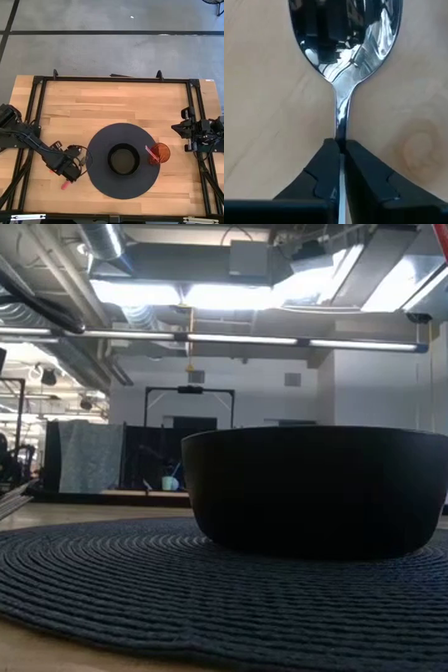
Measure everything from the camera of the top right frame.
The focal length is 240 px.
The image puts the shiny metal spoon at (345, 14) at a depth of 4 inches.
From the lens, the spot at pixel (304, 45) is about 4 inches away.
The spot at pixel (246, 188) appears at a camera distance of 5 inches.
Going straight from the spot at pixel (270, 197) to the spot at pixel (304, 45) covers 3 inches.
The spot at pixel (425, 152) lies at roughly 4 inches from the camera.
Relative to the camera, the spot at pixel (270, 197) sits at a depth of 5 inches.
